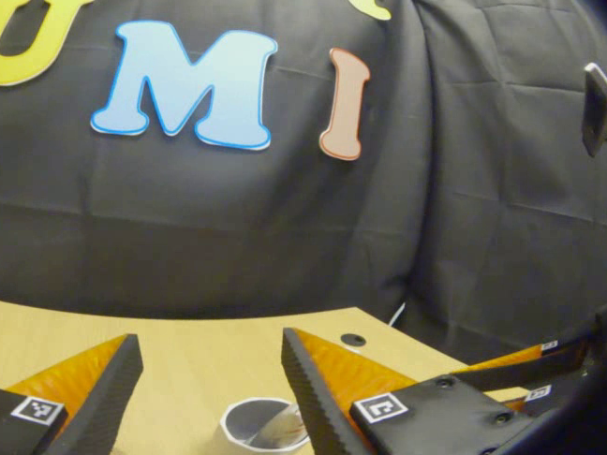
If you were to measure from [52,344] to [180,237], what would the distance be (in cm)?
38.5

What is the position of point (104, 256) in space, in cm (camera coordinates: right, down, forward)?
(-42.6, 8.5, 54.8)

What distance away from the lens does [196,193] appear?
2.049 feet

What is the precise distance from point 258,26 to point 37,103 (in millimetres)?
598

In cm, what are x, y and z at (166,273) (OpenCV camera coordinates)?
(-30.6, 12.7, 62.5)

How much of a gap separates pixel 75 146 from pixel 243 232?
0.447 meters

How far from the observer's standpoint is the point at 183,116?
1.902ft

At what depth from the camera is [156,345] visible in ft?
1.428

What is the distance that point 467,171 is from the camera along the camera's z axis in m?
0.934

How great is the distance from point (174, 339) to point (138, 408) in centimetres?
21.8

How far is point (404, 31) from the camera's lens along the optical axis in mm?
857

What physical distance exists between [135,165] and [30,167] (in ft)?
0.810

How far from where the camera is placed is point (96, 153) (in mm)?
500

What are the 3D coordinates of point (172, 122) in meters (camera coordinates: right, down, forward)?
(-0.277, -0.264, 0.572)

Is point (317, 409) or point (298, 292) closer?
point (317, 409)

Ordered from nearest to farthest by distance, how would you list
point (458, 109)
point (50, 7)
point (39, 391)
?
point (39, 391) < point (50, 7) < point (458, 109)

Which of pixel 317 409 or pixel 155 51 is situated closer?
pixel 317 409

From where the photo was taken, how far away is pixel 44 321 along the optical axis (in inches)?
14.26

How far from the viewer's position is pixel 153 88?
534mm

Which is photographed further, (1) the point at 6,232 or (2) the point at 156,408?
(1) the point at 6,232

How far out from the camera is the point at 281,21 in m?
0.643

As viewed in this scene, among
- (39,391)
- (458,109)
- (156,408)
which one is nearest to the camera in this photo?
(39,391)

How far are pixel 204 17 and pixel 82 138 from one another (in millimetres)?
467
